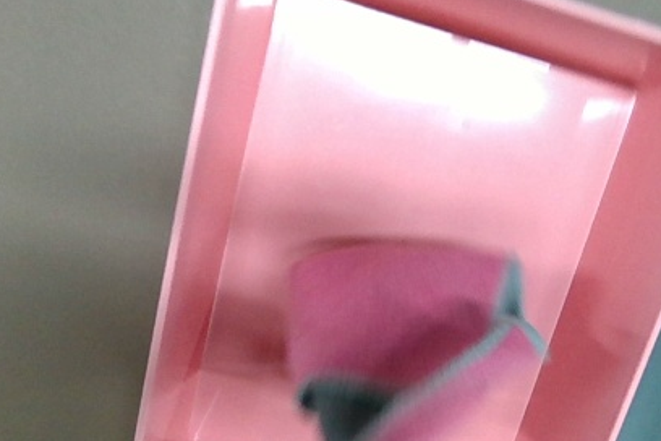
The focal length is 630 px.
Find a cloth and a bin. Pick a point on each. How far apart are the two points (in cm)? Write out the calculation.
Cloth: pixel (404, 336), depth ≈ 34.3 cm
Bin: pixel (203, 297), depth ≈ 36.1 cm
Offset across the image ≈ 11.7 cm
Depth offset = 36.1 - 34.3 = 1.8 cm
Straight-line distance = sqrt(offset across the image^2 + depth offset^2) = sqrt(11.7^2 + 1.8^2) = 11.8 cm
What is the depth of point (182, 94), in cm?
35.9
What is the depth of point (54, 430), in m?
0.412
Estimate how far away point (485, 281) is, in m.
0.369
